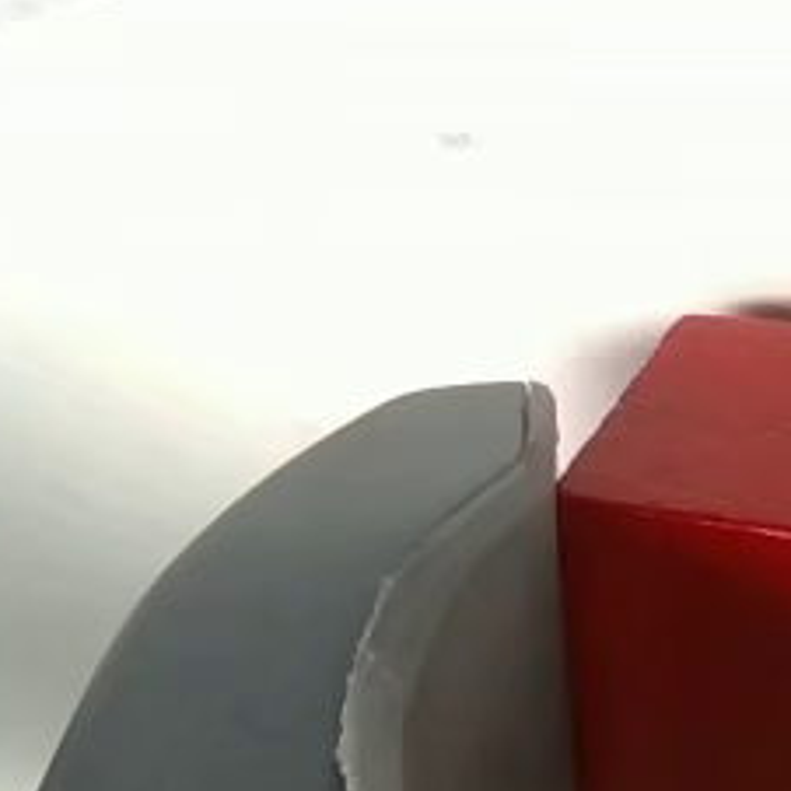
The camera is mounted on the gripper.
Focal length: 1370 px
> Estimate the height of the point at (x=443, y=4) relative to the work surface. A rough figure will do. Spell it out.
Zero millimetres.
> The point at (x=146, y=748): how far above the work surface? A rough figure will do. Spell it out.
Ninety-eight millimetres.
